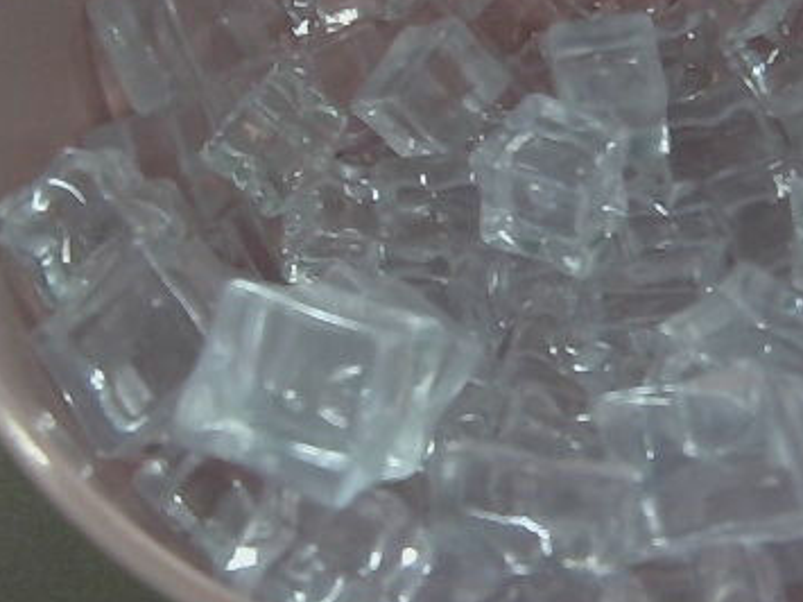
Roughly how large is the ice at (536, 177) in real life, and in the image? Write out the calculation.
Real size ≈ 3.0 cm
Edges: (473, 153), (625, 211)
Size in pixels = √((625 − 473)² + (211 − 153)²) = 163 px
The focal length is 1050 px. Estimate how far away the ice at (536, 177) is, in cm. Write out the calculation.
Depth = focal length × real size / size in pixels = 1050 × 3.0 / 163 = 19.3 cm
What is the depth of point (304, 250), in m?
0.19
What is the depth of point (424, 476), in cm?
14.1
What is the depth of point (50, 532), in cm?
20.8
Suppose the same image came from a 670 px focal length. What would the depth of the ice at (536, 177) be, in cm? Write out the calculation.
Depth = focal length × real size / size in pixels = 670 × 3.0 / 163 = 12.3 cm
